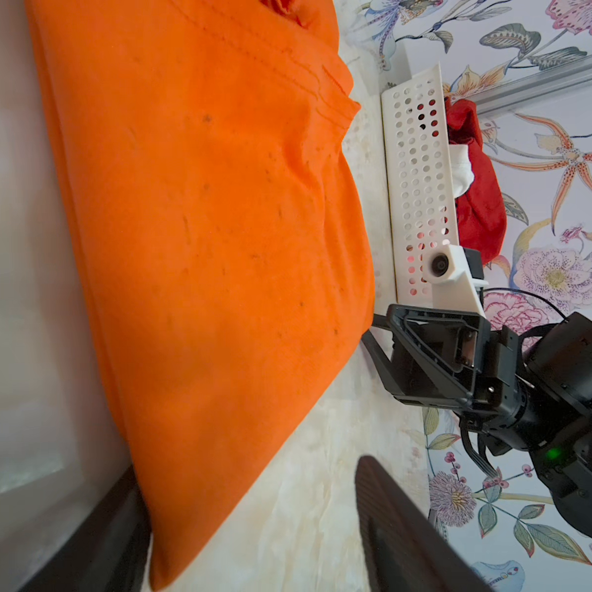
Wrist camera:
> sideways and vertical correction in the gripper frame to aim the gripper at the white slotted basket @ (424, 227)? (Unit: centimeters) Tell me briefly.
You'd move 22.5 centimeters to the right and 4.5 centimeters down.
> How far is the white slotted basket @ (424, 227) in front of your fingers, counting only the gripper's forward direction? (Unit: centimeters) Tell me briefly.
Still 37.3 centimeters.
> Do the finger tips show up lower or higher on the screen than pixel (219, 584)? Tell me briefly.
In the camera image, the finger tips appear higher than pixel (219, 584).
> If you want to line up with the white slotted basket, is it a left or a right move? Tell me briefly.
Right, I think.
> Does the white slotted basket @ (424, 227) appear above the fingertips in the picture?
Yes.
